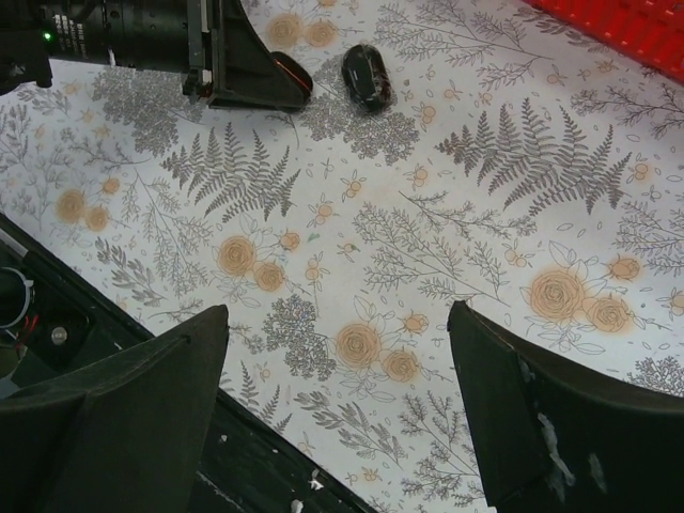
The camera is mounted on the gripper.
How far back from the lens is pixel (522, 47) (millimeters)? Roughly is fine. ~374 millimetres
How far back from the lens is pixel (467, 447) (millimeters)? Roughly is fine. ~345 millimetres
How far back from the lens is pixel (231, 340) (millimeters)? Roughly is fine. ~403 millimetres
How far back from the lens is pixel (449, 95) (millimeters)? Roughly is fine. ~384 millimetres
